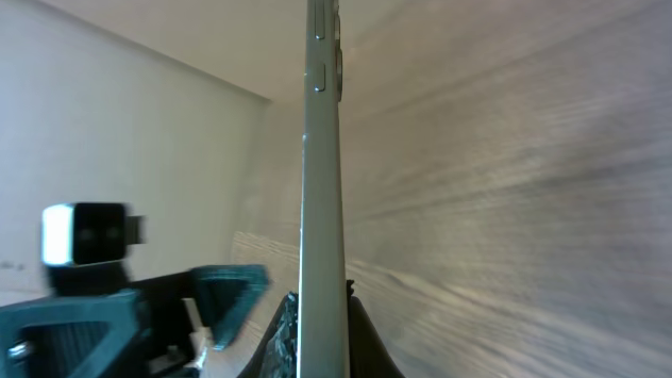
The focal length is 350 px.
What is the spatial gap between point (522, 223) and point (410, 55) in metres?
0.284

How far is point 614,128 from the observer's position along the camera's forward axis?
235mm

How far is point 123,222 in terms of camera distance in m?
0.251

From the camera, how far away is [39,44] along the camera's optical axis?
2.533 ft

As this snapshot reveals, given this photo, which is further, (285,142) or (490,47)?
(285,142)

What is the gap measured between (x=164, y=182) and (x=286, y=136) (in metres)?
0.378

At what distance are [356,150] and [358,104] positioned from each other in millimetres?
84

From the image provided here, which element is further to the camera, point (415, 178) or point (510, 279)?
point (415, 178)

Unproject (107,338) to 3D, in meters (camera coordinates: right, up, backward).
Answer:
(-0.105, -0.069, -0.157)

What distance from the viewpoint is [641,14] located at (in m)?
0.239

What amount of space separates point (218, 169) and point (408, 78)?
70.0 centimetres

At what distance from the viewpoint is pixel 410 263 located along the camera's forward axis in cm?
36.2

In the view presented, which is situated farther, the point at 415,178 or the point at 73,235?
the point at 415,178

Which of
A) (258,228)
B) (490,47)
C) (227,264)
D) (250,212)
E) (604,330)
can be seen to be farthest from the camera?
(227,264)

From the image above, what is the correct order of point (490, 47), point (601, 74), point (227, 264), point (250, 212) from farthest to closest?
point (227, 264)
point (250, 212)
point (490, 47)
point (601, 74)

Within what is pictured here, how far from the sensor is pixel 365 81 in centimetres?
55.1

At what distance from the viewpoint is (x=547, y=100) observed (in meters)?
0.282

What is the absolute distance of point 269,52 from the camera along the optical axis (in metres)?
0.744

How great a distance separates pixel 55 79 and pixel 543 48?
976mm

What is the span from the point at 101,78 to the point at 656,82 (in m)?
1.015

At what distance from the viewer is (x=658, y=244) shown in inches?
7.90

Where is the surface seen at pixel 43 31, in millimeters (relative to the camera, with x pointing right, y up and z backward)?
(-670, 360, -775)

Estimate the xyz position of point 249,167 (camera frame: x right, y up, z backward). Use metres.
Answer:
(-0.255, 0.063, -1.014)
